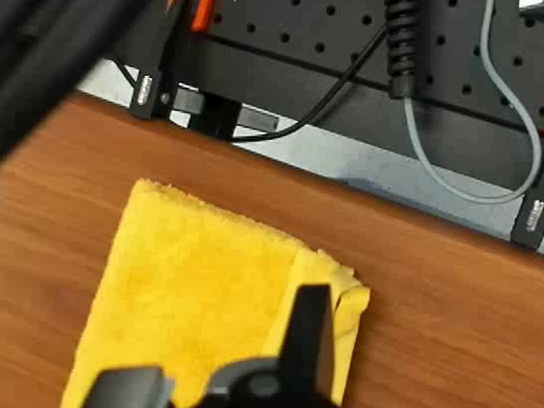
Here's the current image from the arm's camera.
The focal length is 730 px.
In this image, the depth of the towel near 197,294 is roughly 0.447 metres.
Taking depth into account, the towel near 197,294 and the spot at 479,43 are 0.225 metres apart.
Seen from the camera, the spot at 361,405 lies at a depth of 0.449 metres.
Along the camera's viewing axis, the spot at 479,43 is 0.425 metres out.
Looking at the spot at 7,292 and the spot at 377,51, the camera sits closer to the spot at 377,51.
The spot at 256,201 lies at roughly 0.472 metres from the camera.
The spot at 188,158 has a depth from the camera of 0.489 metres.
